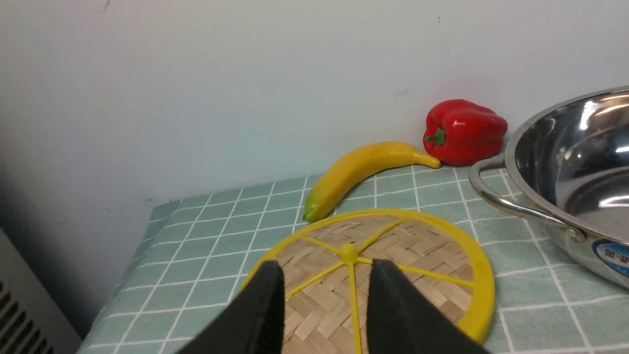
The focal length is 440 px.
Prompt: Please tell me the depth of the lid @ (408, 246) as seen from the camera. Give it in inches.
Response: 14.9 in

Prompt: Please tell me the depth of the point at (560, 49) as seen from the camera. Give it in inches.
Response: 19.9 in

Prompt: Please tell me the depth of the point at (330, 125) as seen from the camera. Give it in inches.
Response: 22.2 in

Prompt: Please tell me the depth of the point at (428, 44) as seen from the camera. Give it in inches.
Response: 20.0 in

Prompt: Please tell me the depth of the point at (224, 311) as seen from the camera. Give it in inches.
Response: 3.5 in

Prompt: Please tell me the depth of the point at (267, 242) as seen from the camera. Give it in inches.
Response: 18.9 in

